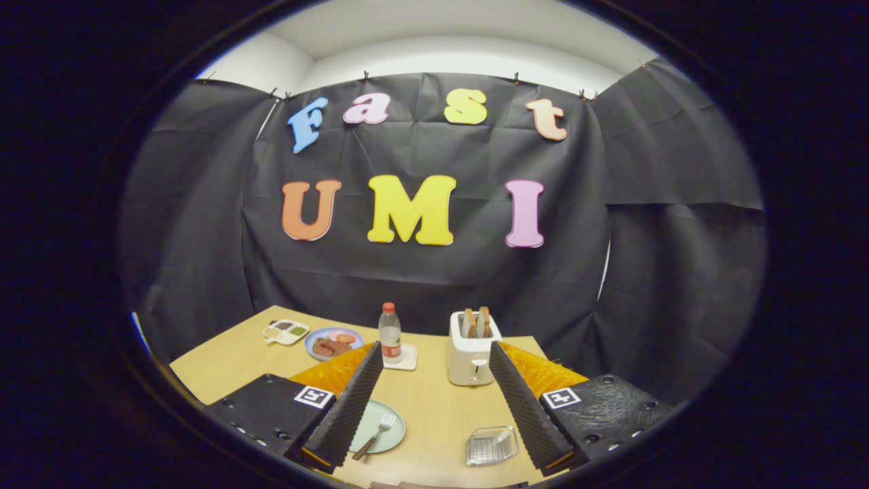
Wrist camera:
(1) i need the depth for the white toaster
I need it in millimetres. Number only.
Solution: 444
